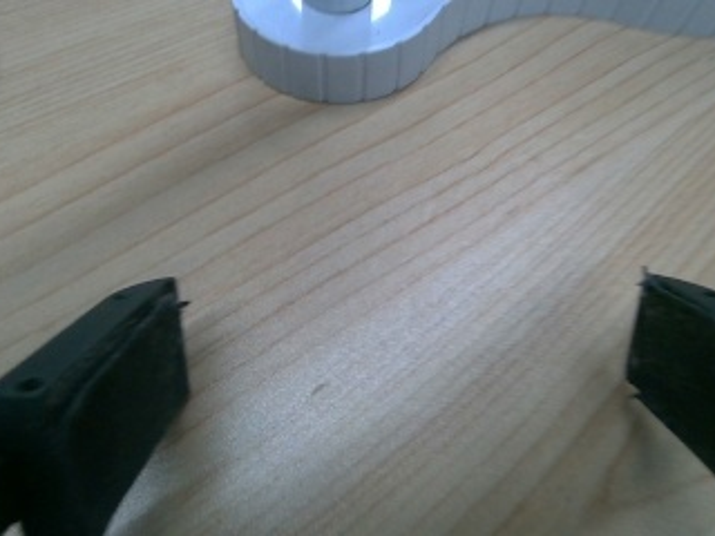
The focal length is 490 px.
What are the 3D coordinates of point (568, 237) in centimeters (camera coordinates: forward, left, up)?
(11.6, -5.0, 0.7)

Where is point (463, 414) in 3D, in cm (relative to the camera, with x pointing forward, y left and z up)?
(9.7, -2.1, -2.9)

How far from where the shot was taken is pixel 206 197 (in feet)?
0.386

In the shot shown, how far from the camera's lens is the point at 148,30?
0.467 ft

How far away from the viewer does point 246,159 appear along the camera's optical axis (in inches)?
4.84

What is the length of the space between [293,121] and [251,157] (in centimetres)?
1.6

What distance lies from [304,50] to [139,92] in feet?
0.159

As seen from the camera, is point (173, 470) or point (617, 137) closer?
point (173, 470)

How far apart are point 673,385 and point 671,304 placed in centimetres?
1.3

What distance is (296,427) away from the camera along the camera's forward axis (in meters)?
0.095

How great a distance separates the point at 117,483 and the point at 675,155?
0.145 metres

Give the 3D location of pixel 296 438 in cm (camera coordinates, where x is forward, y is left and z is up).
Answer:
(9.4, 1.2, -3.3)

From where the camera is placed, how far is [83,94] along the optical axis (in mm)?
131

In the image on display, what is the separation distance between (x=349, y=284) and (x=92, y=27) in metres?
0.112

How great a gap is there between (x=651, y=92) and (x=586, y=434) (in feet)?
0.329

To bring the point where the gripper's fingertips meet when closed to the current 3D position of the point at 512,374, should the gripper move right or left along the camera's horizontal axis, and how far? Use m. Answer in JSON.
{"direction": "right", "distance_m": 0.023}

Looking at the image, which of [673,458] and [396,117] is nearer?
[673,458]

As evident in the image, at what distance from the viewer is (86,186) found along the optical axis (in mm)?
118

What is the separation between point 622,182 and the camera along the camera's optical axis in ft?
0.406

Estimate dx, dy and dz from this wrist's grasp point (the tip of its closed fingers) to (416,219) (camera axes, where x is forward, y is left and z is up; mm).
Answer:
(3, -5, 19)

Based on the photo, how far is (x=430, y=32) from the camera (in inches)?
5.01

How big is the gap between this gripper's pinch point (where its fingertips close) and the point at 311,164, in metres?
0.041

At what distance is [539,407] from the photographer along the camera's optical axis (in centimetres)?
9.8

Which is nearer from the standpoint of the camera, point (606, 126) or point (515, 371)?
point (515, 371)

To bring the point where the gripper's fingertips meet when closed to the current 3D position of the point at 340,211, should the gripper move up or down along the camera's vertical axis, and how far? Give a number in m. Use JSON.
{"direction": "up", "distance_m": 0.021}
